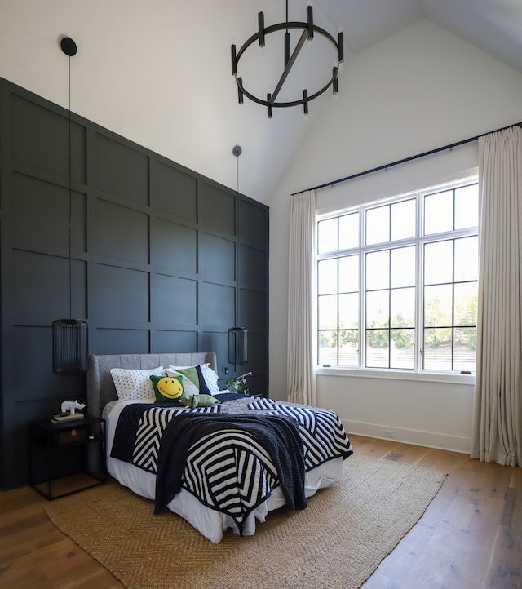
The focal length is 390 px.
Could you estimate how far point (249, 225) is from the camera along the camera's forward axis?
558 cm

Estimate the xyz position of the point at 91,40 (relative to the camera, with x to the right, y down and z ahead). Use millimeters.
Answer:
(-1453, -2181, 3316)

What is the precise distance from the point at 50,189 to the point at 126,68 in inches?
52.8

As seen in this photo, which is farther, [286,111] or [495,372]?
[286,111]

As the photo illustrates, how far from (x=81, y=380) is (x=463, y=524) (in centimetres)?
320

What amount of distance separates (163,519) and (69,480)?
3.99ft

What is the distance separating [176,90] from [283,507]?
3998mm

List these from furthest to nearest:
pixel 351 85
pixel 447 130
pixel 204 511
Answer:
pixel 351 85 > pixel 447 130 > pixel 204 511

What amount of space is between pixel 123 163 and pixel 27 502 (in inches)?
123

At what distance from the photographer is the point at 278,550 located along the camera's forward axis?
220cm

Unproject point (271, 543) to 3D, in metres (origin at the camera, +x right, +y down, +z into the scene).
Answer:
(0.06, 1.46, 2.26)

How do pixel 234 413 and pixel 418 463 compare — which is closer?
pixel 234 413

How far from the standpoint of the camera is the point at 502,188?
12.5 ft

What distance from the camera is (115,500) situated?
2.84 metres

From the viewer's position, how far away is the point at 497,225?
151 inches

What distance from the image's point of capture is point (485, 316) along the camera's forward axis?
3.84 m

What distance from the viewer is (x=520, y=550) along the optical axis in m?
2.23

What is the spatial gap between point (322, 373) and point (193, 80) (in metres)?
3.81

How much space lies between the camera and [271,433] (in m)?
2.55

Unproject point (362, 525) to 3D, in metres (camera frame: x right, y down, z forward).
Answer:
(0.66, 1.49, 2.50)

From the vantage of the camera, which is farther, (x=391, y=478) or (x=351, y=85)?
(x=351, y=85)

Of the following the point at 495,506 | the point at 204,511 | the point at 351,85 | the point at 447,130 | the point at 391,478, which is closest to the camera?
the point at 204,511

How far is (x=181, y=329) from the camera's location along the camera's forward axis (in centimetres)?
449
